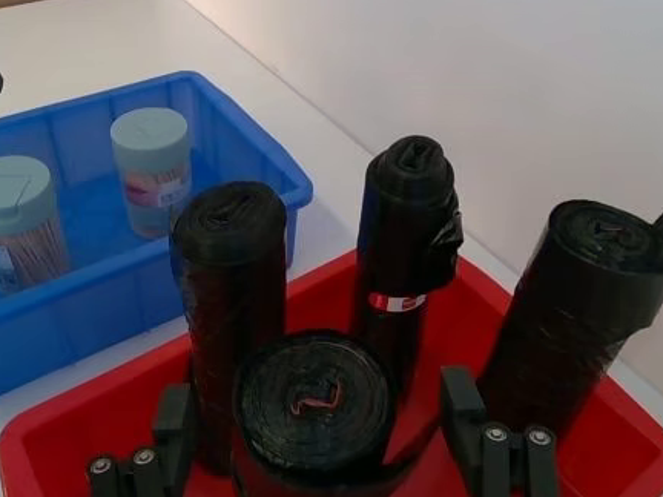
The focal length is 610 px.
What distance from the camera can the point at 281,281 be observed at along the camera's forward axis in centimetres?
23.5

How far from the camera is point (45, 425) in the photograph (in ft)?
0.83

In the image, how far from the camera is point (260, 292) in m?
0.23

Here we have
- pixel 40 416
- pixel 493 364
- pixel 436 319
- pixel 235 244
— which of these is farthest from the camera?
pixel 436 319

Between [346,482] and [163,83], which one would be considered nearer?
[346,482]

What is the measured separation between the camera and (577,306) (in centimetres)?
23.0

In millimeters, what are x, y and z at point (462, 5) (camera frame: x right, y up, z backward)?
(85, 158, -385)

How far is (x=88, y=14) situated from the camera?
673 mm

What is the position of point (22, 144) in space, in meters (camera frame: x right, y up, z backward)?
(-0.219, 0.073, -0.412)

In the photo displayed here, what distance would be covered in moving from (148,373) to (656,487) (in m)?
0.22

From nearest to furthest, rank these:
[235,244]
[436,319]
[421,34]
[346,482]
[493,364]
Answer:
[346,482]
[235,244]
[493,364]
[436,319]
[421,34]

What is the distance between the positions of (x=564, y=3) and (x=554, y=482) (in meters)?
0.28

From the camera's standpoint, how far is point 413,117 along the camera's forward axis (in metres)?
0.47

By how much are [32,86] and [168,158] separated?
274 mm

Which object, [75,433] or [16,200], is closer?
[75,433]

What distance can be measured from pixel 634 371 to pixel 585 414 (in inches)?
4.63

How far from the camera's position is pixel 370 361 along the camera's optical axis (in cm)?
18.2

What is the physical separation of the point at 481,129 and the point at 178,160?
20.6 centimetres

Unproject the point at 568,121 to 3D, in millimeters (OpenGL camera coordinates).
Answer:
(140, 75, -358)

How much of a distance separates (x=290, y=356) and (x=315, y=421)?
2.1 cm

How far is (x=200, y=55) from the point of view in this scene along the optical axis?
629 mm

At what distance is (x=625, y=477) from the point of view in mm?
294

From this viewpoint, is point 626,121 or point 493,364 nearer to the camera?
point 493,364
